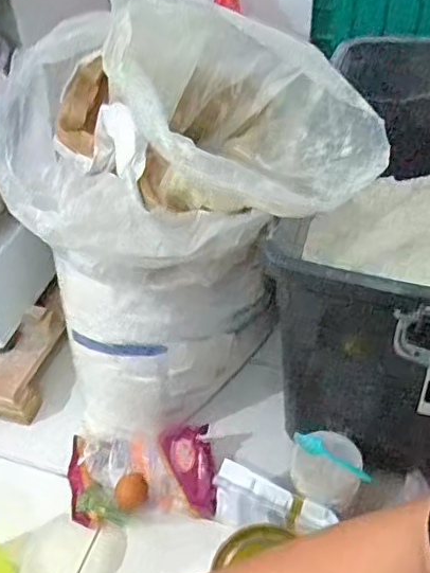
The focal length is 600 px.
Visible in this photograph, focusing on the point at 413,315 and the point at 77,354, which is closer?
the point at 413,315

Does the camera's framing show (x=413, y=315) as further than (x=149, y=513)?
No

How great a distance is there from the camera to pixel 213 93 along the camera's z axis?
72.2 centimetres

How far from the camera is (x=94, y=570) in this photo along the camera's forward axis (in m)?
0.802

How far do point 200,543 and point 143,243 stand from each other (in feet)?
1.475

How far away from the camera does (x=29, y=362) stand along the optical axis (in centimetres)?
98.7

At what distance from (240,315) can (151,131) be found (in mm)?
379

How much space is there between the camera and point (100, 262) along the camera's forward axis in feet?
2.200

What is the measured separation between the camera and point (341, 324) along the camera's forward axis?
705mm

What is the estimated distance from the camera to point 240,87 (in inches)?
27.45

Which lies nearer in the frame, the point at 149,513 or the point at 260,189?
the point at 260,189

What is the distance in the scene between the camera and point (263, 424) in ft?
3.078

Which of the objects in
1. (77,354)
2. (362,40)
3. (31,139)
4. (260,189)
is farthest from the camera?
(362,40)

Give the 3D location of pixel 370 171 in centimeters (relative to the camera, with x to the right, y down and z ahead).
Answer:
(16.0, -11.9, 63.1)

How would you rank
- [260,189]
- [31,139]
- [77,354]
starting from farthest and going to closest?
[77,354] → [31,139] → [260,189]

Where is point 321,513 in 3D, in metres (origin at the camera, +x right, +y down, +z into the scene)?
(0.132, 0.281, 0.742)

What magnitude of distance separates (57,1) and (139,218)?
2.242ft

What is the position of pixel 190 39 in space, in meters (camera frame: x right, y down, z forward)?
(-0.027, -0.265, 0.656)

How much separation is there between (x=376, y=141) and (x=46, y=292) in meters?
0.623

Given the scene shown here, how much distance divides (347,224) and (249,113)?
303 millimetres

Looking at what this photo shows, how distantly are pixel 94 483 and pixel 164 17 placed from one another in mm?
642

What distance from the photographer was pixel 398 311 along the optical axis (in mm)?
608

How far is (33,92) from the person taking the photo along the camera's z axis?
63.4 cm
